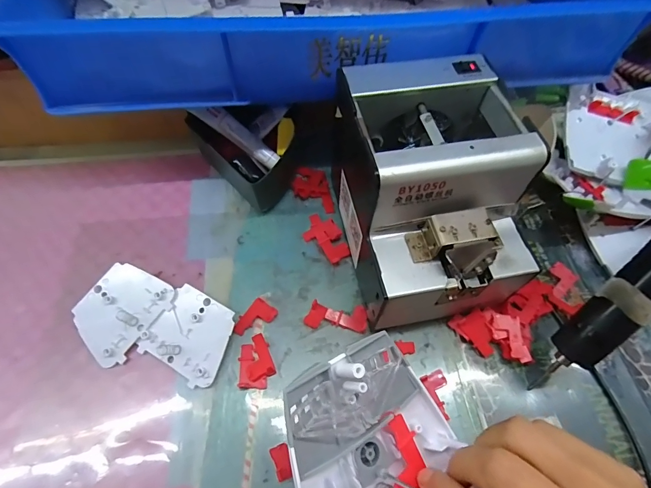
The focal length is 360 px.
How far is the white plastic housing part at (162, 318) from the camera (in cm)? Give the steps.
Endpoints: (73, 307), (223, 358)
Real size ≈ 13.8 cm
Apparent size = √((223 - 73)² + (358 - 307)²) = 158 px
Distance = focal length × real size / apparent size = 360 × 13.8 / 158 = 31.4 cm
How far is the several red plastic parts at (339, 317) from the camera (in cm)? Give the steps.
Endpoints: (303, 317), (367, 323)
Real size ≈ 5.9 cm
Apparent size = √((367 - 303)² + (323 - 317)²) = 64 px
Distance = focal length × real size / apparent size = 360 × 5.9 / 64 = 33.2 cm
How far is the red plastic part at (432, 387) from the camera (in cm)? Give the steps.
Endpoints: (421, 376), (449, 419)
Real size ≈ 4.3 cm
Apparent size = √((449 - 421)² + (419 - 376)²) = 51 px
Distance = focal length × real size / apparent size = 360 × 4.3 / 51 = 30.4 cm
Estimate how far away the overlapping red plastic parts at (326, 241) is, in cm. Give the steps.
Endpoints: (309, 218), (350, 254)
Real size ≈ 5.6 cm
Apparent size = √((350 - 309)² + (254 - 218)²) = 55 px
Distance = focal length × real size / apparent size = 360 × 5.6 / 55 = 36.7 cm
